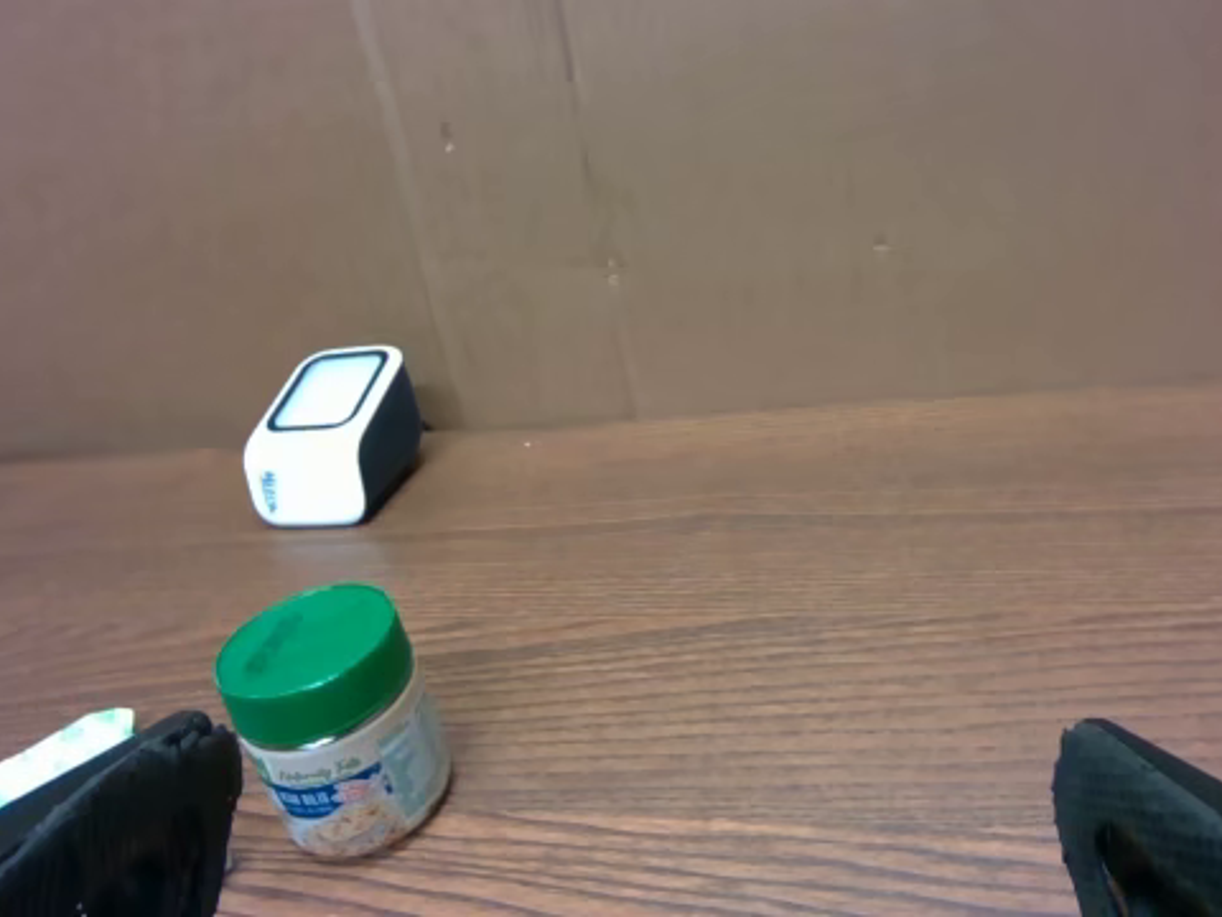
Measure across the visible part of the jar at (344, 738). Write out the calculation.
Real span ≈ 9.9 cm
Opposite edges: (286, 602), (389, 841)
Apparent span = √((389 - 286)² + (841 - 602)²) = 260 px
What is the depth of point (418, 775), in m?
0.31
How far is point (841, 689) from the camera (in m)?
0.35
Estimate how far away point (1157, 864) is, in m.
0.08
